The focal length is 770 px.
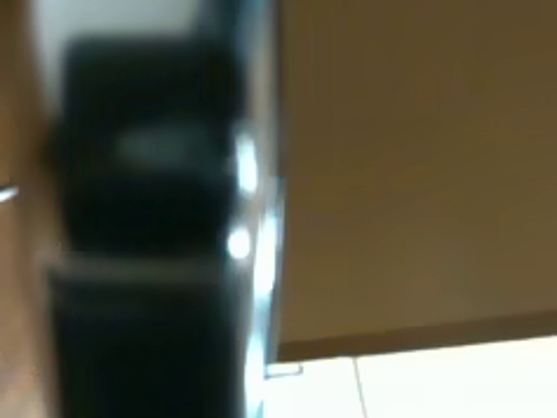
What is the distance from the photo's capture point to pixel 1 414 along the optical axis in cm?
54.5

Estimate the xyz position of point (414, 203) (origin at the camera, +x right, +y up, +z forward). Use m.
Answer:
(0.143, 0.006, 0.839)

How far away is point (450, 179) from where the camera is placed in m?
0.830

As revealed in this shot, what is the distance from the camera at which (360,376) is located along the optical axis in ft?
8.317

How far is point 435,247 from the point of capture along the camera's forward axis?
0.849 metres

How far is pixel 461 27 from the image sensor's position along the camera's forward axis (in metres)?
0.793

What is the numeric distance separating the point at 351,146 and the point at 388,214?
8.5 cm

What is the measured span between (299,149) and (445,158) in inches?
6.00

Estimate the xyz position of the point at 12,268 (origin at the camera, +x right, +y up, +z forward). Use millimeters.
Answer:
(-218, -49, 606)

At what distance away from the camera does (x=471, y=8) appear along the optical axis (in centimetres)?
78.9

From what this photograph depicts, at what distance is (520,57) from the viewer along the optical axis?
31.37 inches

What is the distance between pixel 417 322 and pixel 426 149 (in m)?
0.195

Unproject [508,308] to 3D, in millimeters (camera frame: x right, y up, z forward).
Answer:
(248, -109, 858)

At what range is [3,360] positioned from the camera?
56.4 centimetres

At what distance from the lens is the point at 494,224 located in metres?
0.838

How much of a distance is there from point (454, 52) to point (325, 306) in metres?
0.306
